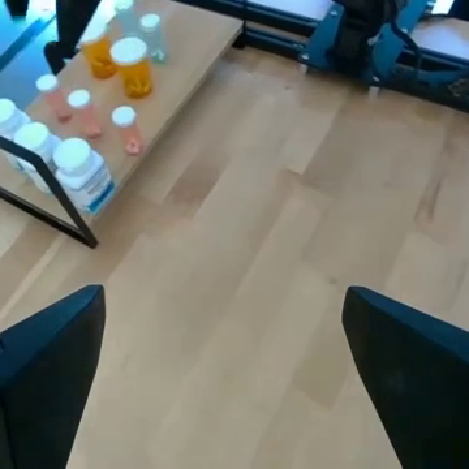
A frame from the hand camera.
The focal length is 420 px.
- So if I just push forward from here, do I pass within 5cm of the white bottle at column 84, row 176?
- No.
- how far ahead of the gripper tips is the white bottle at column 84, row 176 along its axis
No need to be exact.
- About 35cm.
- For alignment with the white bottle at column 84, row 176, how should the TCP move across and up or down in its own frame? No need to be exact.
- Left 12cm and down 4cm.
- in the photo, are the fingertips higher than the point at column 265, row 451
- Yes.
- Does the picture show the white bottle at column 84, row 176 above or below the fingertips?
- Above.
